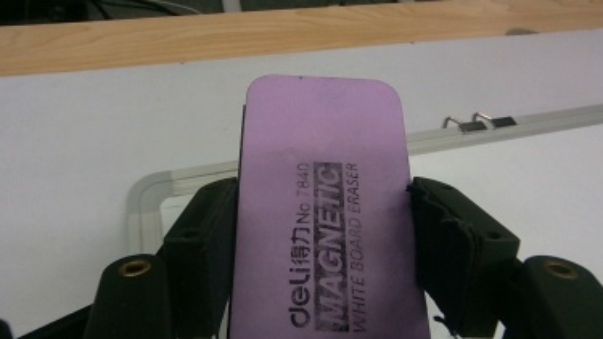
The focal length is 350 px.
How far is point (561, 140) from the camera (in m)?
0.24
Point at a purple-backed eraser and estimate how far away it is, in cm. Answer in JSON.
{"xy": [330, 323], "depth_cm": 7.5}
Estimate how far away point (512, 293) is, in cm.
6.3
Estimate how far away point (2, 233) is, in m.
0.18
